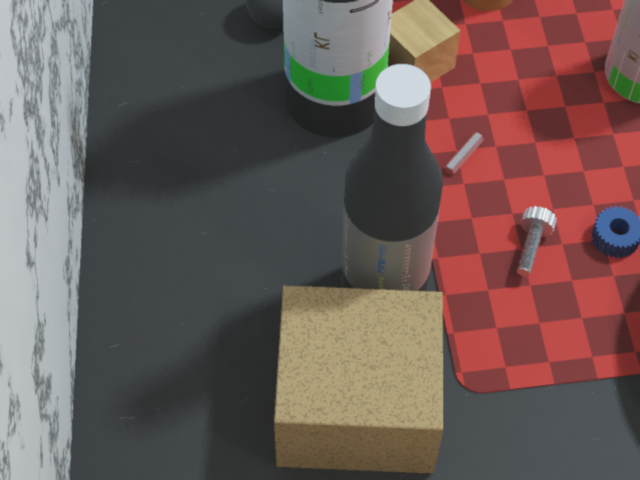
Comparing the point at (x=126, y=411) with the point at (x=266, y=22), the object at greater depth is the point at (x=266, y=22).
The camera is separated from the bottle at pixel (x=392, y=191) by 30.5 inches.
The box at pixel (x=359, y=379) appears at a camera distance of 31.8 inches.
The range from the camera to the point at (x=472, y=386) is 34.8 inches.
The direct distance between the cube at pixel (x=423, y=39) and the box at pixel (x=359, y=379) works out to 11.7 inches.
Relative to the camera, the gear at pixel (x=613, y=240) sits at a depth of 36.4 inches.
